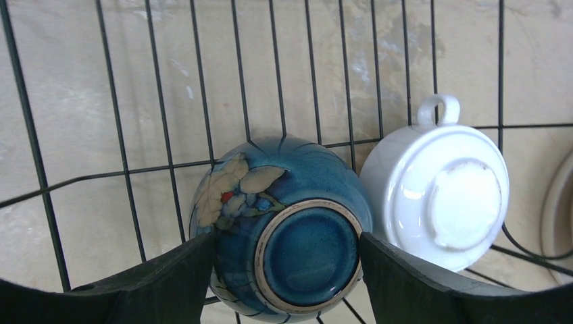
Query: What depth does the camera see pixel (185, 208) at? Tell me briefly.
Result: Depth: 21.4 cm.
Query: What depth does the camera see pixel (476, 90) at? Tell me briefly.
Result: Depth: 28.3 cm.
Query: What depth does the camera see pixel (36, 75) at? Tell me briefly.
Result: Depth: 18.2 cm.
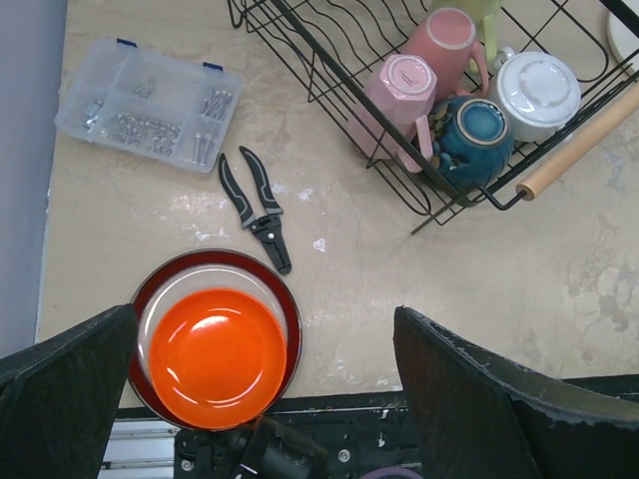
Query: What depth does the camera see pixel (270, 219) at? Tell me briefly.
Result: Depth: 53.6 cm.
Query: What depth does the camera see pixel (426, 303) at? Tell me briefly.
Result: Depth: 54.4 cm.
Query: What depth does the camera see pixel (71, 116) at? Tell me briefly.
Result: Depth: 50.4 cm.
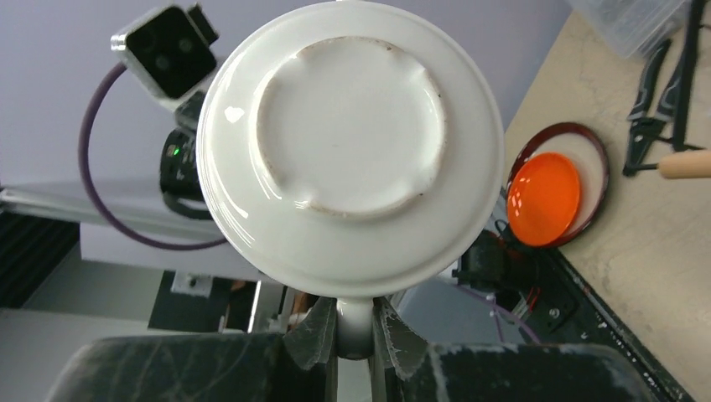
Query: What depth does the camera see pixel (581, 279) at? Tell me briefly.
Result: Depth: 51.9 cm.
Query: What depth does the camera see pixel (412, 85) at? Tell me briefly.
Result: Depth: 11.7 cm.
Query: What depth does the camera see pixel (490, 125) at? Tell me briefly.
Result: Depth: 12.3 cm.
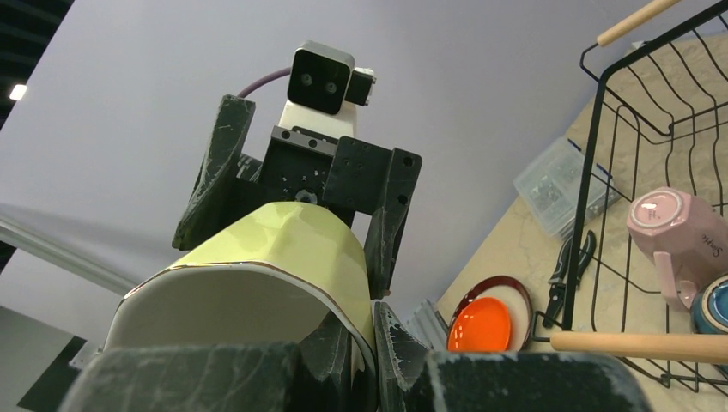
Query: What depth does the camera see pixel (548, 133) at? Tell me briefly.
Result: Depth: 83.0 cm.
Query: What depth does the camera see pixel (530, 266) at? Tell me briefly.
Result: Depth: 69.6 cm.
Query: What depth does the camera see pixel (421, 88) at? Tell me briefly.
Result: Depth: 76.6 cm.
